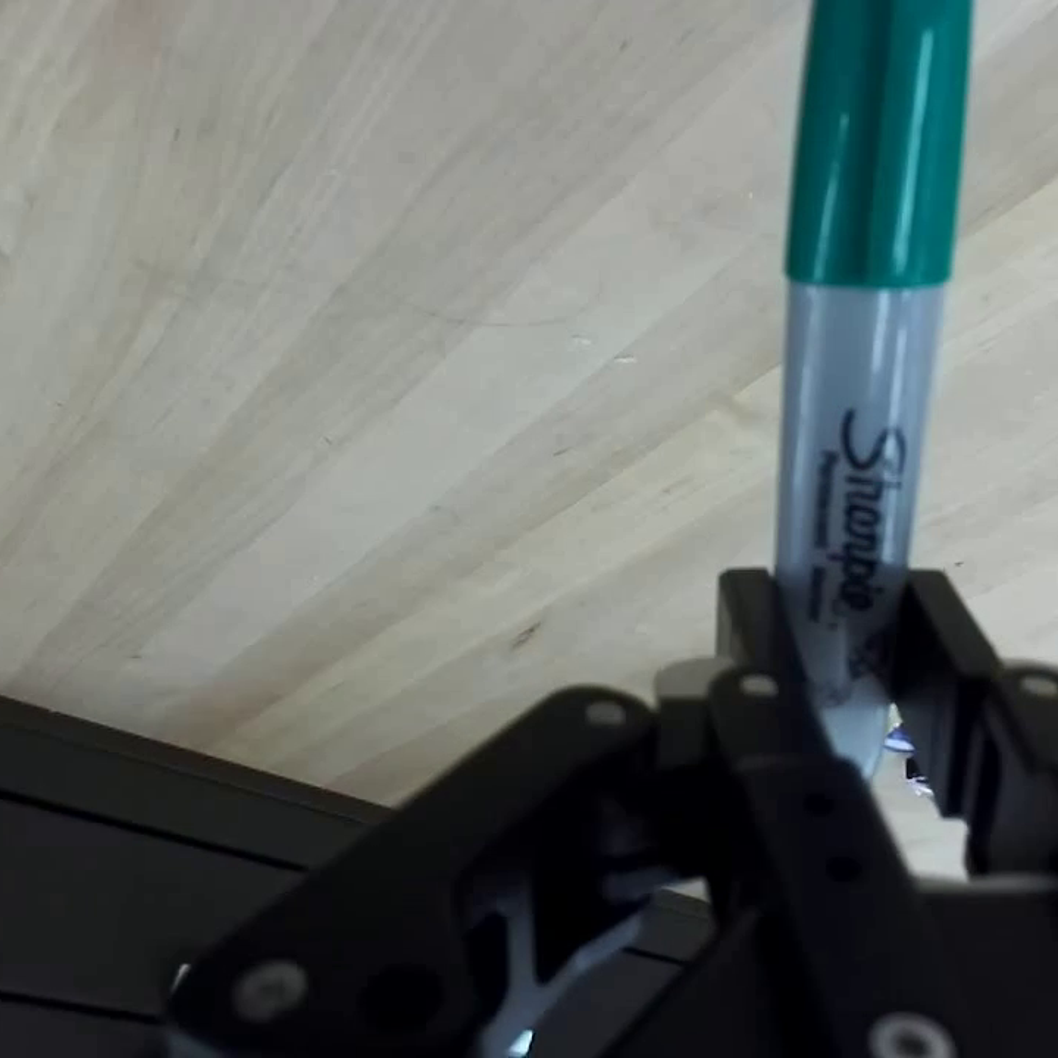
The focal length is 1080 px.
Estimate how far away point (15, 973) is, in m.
0.64
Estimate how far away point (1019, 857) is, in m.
0.11
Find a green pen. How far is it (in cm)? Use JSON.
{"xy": [889, 46], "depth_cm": 12.6}
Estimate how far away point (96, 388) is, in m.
0.40
